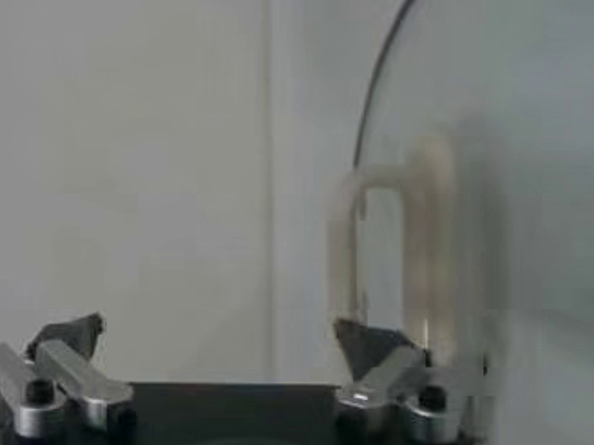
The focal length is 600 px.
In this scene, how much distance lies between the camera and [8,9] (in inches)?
21.24

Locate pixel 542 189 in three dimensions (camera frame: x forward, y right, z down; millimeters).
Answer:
(242, 91, -13)

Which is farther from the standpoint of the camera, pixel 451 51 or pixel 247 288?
pixel 247 288

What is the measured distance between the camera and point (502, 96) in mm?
259

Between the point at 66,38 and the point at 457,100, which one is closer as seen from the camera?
the point at 457,100

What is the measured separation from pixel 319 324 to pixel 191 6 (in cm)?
33.6

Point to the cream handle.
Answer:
[406, 248]

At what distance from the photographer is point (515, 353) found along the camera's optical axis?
0.265m

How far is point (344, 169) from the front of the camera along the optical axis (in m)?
0.424

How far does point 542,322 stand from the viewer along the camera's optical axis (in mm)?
249

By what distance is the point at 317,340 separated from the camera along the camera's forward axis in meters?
0.497

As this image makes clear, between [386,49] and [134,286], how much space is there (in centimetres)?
36.3

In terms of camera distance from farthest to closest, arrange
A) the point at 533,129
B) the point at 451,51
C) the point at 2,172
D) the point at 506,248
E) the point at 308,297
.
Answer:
1. the point at 2,172
2. the point at 308,297
3. the point at 451,51
4. the point at 506,248
5. the point at 533,129

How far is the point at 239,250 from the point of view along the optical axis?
2.007 ft

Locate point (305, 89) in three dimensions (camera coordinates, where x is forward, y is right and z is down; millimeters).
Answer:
(491, 6, -109)

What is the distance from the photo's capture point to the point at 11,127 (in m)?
0.550

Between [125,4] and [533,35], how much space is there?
442 millimetres

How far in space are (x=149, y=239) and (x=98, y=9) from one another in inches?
9.32
